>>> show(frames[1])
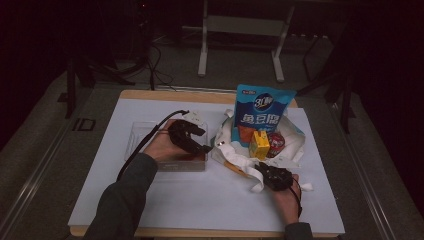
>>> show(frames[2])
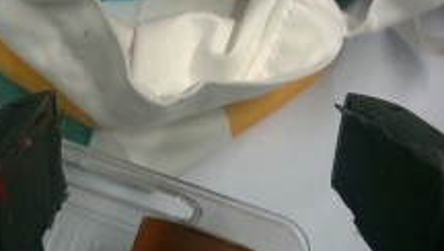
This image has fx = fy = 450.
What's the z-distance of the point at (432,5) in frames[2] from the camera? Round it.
~21cm
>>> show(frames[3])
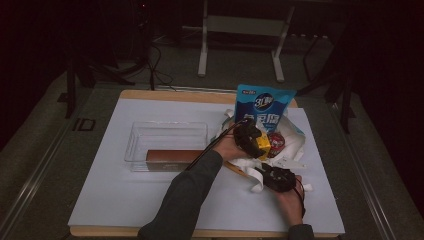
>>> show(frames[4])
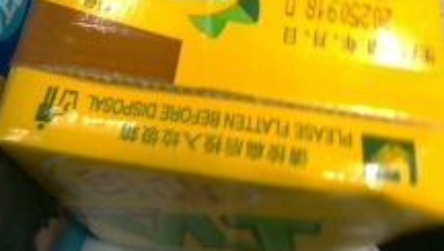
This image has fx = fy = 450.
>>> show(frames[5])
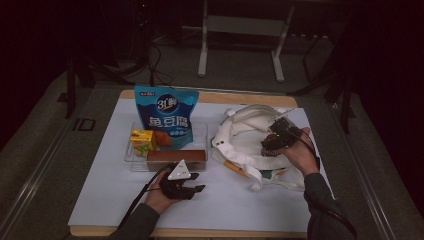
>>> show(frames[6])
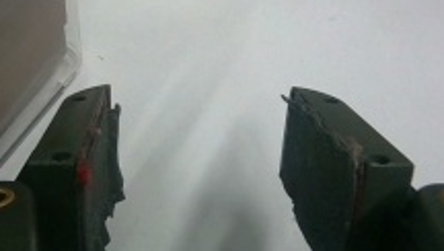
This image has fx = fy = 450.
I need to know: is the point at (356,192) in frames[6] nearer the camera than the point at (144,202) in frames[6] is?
yes
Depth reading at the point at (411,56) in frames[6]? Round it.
~17cm
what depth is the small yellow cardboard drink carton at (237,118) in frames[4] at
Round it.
~6cm
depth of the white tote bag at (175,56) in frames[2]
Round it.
~19cm
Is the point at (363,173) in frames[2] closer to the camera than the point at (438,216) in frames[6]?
no
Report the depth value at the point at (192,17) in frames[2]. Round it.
~21cm
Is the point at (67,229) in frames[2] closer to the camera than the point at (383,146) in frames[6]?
no
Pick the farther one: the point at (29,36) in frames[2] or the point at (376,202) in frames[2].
the point at (29,36) in frames[2]
